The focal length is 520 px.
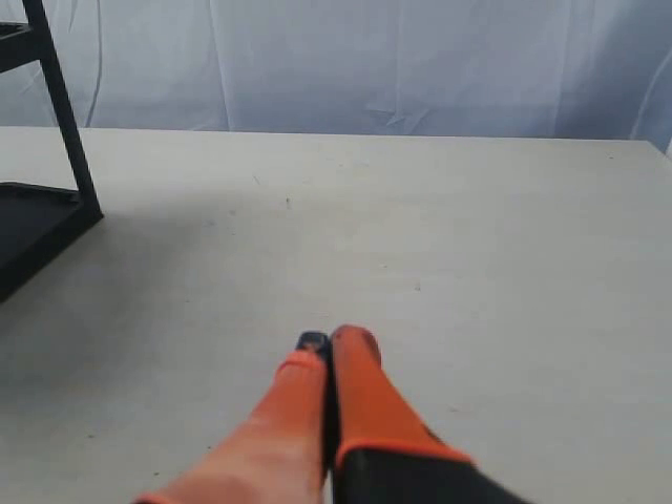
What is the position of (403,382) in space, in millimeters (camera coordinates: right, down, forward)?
(46, 101, 345)

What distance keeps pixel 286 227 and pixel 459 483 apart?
44.8cm

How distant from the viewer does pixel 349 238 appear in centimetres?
48.7

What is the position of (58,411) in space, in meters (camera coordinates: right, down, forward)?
(-0.172, 0.113, 0.326)

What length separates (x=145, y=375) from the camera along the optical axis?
35.1 cm

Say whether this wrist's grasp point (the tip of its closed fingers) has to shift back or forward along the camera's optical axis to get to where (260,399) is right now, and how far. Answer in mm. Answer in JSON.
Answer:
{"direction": "forward", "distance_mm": 214}

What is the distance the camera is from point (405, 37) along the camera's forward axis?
0.684m

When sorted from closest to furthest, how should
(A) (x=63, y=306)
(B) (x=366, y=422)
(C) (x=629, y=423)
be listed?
(B) (x=366, y=422) → (C) (x=629, y=423) → (A) (x=63, y=306)

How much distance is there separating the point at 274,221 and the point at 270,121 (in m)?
0.300

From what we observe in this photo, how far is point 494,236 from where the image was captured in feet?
1.606

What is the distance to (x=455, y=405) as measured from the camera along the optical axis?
329 mm

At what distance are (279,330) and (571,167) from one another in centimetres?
41.7

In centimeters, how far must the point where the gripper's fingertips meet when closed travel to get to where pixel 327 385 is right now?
3.0

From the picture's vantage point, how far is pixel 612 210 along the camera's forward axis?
52.9 cm

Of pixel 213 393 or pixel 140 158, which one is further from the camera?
pixel 140 158

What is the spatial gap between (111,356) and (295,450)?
0.337m

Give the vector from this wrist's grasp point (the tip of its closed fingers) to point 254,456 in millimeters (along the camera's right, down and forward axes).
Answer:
(-10, -2, -52)

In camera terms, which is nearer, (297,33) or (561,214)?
(561,214)

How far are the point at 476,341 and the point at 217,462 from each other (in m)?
0.334

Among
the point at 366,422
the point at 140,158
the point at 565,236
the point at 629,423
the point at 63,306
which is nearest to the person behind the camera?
the point at 366,422

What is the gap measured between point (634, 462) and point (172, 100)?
28.07 inches

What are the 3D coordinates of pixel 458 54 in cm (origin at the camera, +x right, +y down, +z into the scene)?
(16.4, -23.2, 68.7)

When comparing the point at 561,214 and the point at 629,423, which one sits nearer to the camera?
the point at 629,423

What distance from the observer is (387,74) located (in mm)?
712

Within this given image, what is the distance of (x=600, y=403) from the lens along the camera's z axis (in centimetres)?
33.0

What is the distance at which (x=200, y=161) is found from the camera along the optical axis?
24.81 inches

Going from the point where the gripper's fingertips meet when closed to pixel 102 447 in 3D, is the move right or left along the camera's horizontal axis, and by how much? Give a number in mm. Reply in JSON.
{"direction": "left", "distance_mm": 135}
